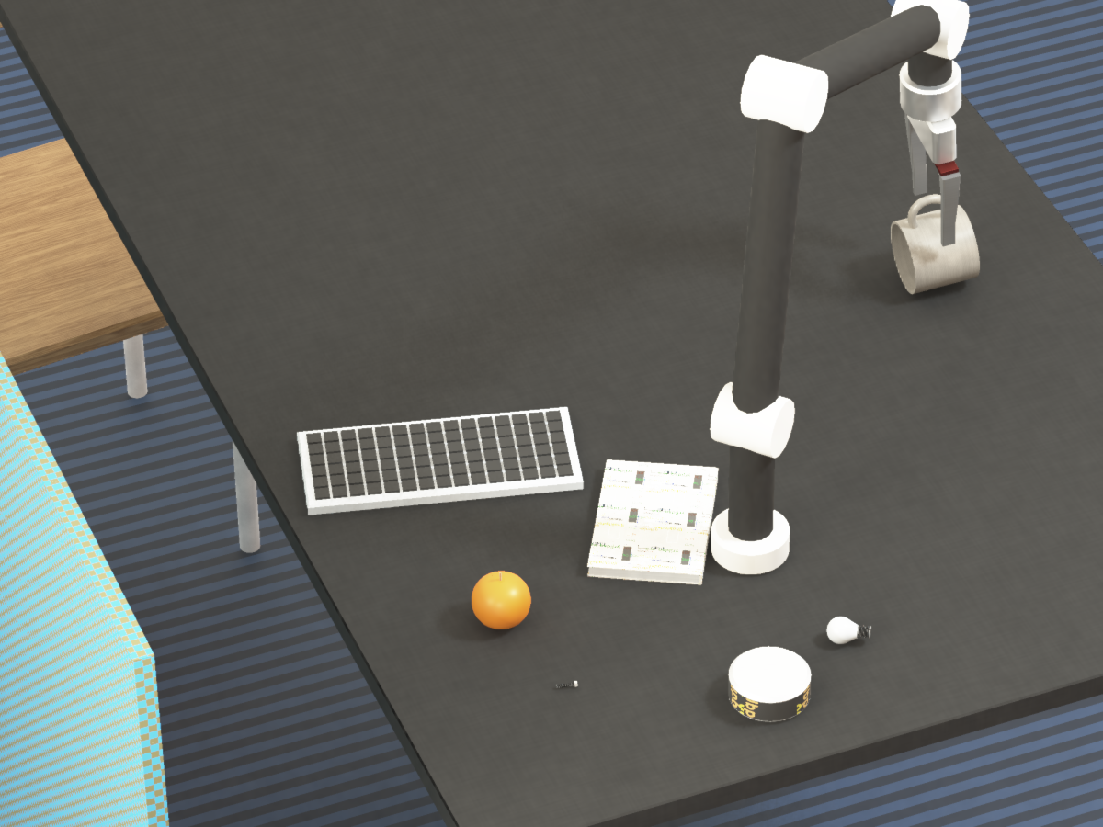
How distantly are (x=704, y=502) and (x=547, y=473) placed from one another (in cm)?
17.7

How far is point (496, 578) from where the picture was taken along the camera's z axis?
5040 millimetres

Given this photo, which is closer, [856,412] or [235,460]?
[856,412]

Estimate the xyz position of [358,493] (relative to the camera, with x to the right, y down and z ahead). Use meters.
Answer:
(-0.210, 0.087, 5.211)

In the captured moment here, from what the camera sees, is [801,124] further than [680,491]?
No

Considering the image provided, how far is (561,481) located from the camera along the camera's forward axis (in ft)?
17.152

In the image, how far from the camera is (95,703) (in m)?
4.689

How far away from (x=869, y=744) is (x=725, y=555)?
30.4cm

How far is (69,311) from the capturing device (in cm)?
622.0

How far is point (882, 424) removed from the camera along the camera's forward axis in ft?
17.450

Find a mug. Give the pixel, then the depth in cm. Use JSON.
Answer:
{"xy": [927, 251], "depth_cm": 543.8}

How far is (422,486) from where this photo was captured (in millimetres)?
5220

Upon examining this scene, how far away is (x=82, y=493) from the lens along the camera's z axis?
21.814 ft

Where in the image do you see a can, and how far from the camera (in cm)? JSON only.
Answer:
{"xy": [769, 684], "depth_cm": 494.1}

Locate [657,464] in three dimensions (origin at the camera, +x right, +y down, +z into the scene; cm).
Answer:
(11.6, 5.6, 524.7)

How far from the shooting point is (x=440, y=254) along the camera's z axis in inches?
219.18

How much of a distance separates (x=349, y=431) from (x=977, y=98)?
2.286m

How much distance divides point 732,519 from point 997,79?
2.411m
